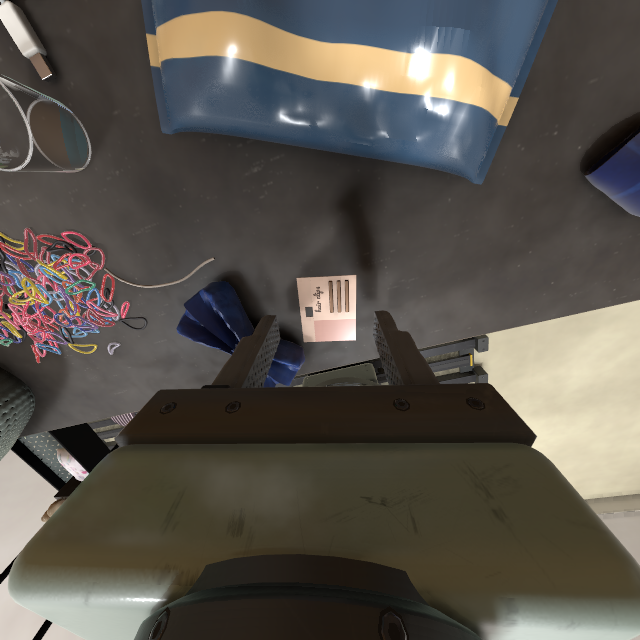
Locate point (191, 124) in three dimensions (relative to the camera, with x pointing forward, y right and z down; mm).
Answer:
(113, -62, -95)

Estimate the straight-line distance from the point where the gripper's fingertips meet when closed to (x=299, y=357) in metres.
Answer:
0.04

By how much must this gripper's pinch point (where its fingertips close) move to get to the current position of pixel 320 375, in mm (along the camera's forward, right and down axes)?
(811, -2, 230)

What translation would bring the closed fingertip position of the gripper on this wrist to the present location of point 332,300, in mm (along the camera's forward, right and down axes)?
(13, 6, -19)

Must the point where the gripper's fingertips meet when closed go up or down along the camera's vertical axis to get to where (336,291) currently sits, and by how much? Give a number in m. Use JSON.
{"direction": "up", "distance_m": 0.025}

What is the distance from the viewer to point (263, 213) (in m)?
0.15

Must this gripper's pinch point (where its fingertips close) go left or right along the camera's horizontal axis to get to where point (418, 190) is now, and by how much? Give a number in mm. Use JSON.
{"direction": "right", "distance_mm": 58}

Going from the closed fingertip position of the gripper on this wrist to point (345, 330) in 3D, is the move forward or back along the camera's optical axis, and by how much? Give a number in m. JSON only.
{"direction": "forward", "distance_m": 0.027}

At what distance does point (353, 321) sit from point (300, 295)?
1.86 inches

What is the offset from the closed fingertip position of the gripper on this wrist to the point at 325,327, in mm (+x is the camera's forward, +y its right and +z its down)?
(26, 1, 2)

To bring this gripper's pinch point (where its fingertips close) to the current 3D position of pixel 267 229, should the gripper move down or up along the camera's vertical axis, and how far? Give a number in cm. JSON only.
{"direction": "up", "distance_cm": 6.6}

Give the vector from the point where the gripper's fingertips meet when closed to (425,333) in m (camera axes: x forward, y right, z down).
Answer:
(0.026, 0.083, 0.007)

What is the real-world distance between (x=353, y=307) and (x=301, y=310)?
0.135 feet

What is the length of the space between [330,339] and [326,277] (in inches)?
2.11

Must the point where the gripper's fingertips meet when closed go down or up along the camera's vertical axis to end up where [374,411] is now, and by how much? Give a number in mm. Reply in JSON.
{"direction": "down", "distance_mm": 22}

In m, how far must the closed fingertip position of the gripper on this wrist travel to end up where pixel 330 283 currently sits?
0.03

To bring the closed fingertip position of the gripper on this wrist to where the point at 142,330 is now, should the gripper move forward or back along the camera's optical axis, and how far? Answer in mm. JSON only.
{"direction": "forward", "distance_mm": 35}

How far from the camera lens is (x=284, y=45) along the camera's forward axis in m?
0.09

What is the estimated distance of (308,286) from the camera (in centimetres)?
17.5

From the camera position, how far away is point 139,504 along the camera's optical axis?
0.05m
